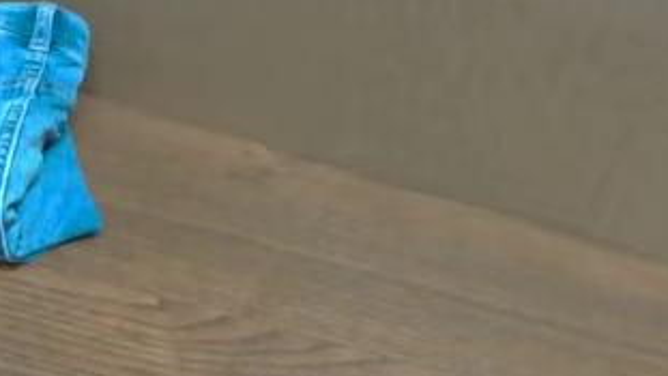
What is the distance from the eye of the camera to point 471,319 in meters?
0.46

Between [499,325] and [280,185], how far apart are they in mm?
206

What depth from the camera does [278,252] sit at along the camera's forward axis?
0.47 metres

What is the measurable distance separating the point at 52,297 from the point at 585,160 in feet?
1.46

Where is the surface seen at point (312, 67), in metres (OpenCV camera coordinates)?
(-0.017, -0.098, 0.593)

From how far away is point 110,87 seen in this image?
0.61 m

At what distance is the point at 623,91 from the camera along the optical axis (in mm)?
583

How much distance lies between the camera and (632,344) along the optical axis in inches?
19.00

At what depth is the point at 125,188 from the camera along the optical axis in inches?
19.40

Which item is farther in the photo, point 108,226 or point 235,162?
point 235,162

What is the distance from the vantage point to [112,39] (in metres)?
0.60

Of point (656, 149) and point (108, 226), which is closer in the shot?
point (108, 226)

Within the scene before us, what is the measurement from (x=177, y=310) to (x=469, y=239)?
26.5cm

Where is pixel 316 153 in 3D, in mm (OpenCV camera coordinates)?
(-14, -29, 619)

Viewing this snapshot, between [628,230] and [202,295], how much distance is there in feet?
1.35

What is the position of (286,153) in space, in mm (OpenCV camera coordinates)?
(-40, -29, 620)

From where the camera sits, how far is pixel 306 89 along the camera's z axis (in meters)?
0.60

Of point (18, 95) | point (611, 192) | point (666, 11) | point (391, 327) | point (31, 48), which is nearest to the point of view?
point (391, 327)

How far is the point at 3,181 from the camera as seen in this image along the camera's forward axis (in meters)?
0.38

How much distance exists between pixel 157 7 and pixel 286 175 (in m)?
0.17

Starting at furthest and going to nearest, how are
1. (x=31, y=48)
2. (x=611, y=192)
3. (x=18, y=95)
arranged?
(x=611, y=192)
(x=31, y=48)
(x=18, y=95)

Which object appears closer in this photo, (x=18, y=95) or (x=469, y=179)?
(x=18, y=95)

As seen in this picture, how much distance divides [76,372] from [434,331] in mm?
213
